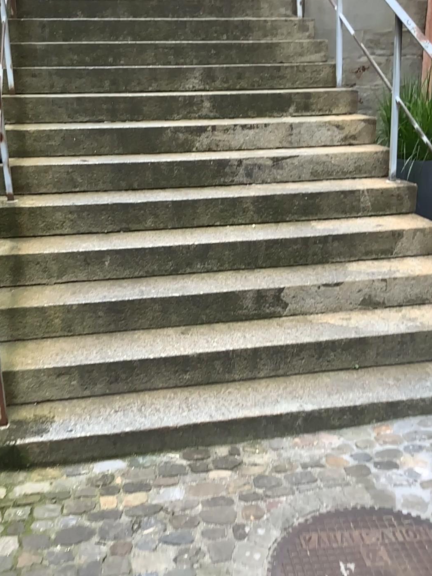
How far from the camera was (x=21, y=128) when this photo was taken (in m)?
4.05

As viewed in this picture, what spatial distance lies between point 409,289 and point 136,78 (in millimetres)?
2490

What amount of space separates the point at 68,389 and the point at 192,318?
710 mm

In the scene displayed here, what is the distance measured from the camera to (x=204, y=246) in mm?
3529

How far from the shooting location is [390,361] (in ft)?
10.1

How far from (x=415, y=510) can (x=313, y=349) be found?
38.7 inches

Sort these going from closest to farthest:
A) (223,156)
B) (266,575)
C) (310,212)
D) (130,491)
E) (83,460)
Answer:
1. (266,575)
2. (130,491)
3. (83,460)
4. (310,212)
5. (223,156)

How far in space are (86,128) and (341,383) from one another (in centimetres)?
230

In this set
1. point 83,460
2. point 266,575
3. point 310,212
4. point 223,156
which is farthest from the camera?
point 223,156

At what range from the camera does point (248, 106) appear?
4561mm

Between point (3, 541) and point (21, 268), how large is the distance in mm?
1482

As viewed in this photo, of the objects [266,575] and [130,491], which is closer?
[266,575]

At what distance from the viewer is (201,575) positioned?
202cm

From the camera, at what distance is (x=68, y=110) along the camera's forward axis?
425 centimetres

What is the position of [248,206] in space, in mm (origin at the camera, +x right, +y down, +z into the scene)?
(182, -464, 3771)

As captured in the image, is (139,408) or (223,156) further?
(223,156)

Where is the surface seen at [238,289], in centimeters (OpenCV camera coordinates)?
(11, 1, 332)

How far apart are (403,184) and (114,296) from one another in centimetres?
194

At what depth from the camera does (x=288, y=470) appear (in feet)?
8.34

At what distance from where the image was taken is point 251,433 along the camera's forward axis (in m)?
2.75

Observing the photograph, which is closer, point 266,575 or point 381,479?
point 266,575

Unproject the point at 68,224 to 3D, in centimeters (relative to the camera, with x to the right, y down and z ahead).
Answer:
(-79, -34, 354)

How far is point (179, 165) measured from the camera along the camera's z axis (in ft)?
13.0
